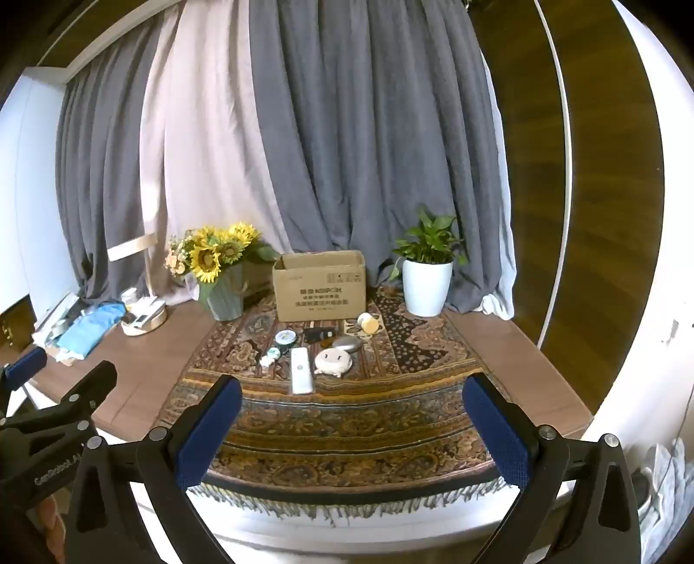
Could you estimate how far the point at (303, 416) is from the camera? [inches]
15.9 inches.

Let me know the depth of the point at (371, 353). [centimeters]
56.2 centimeters.

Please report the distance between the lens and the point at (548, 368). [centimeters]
45.5 centimeters.

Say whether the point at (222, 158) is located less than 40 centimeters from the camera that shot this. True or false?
False.

